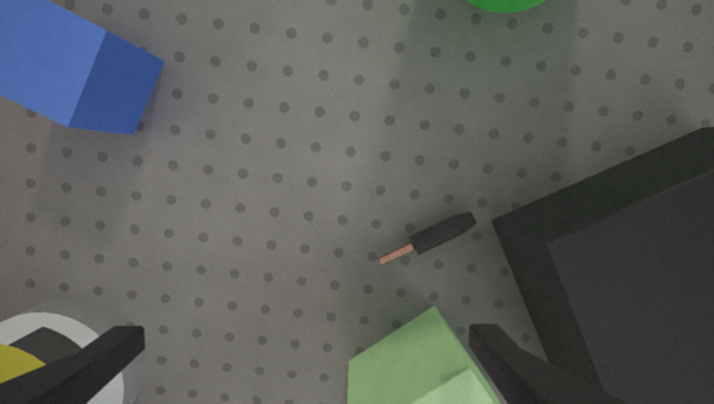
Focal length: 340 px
[INFO] closer to viewer the plug at (434, 236) vs the box at (626, 273): box
[INFO] sensor-to-block at (72, 68) distance (cm): 12.0
[INFO] point (39, 21) camera depth (cm): 11.8
